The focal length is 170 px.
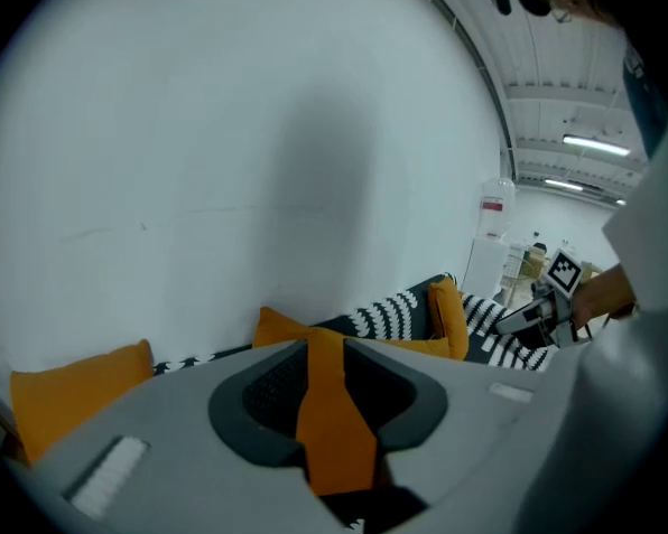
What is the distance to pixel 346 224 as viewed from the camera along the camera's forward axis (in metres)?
0.403

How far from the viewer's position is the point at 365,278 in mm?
499

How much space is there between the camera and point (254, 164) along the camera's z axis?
0.251m

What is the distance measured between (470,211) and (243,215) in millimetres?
1303

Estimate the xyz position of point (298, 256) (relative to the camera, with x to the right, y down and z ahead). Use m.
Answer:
(-0.076, -0.022, 0.356)

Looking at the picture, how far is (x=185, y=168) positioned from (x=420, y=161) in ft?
2.172

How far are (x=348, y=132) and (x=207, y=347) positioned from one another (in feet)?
1.879

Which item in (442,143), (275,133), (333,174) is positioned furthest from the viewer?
(442,143)

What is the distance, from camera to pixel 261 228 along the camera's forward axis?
0.967 feet

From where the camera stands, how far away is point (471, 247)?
1174 mm

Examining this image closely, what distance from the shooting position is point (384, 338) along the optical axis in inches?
19.95

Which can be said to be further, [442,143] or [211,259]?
[442,143]

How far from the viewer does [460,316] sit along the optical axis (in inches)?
22.85

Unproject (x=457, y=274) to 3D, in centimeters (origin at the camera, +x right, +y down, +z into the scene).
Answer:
(91.3, 6.2, 109.7)

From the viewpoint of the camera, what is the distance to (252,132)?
22.9cm

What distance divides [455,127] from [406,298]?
90.3cm

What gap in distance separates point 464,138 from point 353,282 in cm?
107.7

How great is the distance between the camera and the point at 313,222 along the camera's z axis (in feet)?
1.152

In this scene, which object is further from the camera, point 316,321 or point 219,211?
point 316,321

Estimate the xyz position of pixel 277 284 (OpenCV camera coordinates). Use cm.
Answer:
(-12.0, 3.9, 34.7)

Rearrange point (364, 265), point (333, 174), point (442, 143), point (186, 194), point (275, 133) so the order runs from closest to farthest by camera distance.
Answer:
point (186, 194), point (275, 133), point (333, 174), point (364, 265), point (442, 143)

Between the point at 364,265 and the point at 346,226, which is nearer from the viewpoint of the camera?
the point at 346,226

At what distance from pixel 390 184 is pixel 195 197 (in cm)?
47.1
